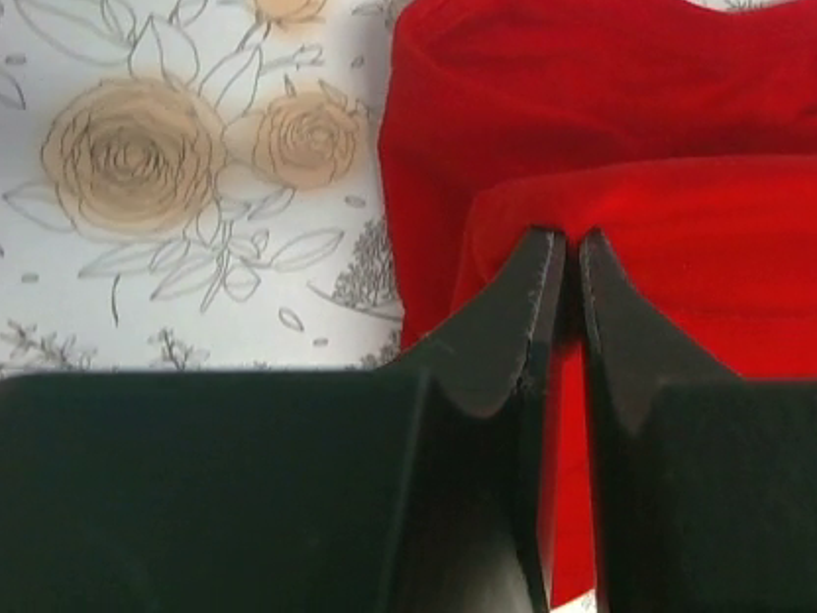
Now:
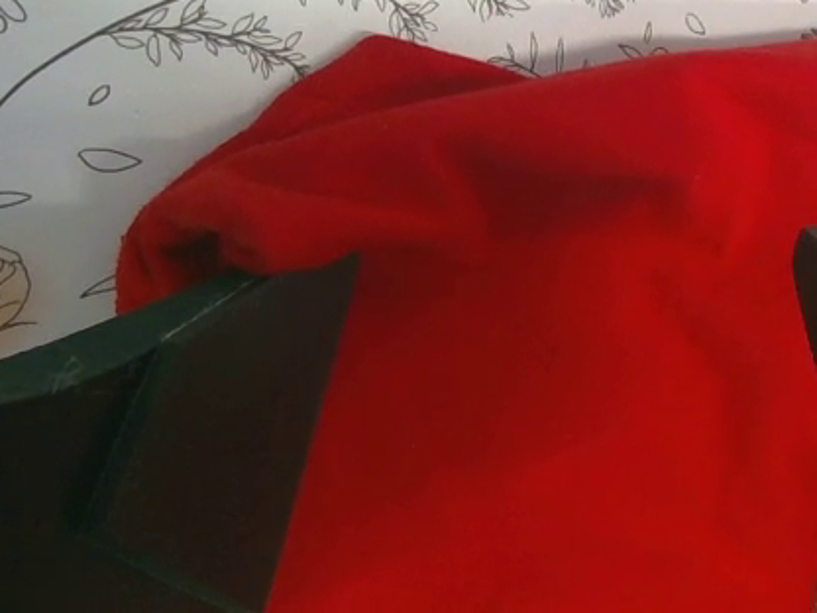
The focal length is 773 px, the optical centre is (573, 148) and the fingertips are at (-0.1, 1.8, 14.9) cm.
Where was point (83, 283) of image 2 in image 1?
[355, 4]
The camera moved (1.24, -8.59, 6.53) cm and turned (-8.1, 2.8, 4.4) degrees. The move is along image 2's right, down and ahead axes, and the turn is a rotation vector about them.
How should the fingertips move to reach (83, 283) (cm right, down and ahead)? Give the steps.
In image 1: (355, 4)
Lens distortion: small
Corrected for the turn = (355, 4) rotated by (8.1, -2.8, -4.4) degrees = (289, -96)
Disparity in y = -96 - 283 = -379 px
Pixels from centre = -96 - 148 = -244 px
Depth = (focal length * move down - pixels from centre * move ahead) / disparity = (773 * (-8.59) - (-244) * 6.53) / (-379) = (-6640.07 - (-1593.32)) / (-379) = -5046.75 / (-379) = 13.3 cm
Right of the camera ≈ -8.6 cm
Down from the camera ≈ 2.4 cm
From the fingertips = (right, down, depth) - fingertips = (-8.6, 2.4, 13.3) - (-0.1, 1.8, 14.9) = (-8.5, 0.6, -1.6) cm
Would closing now pinch that exact spot? no
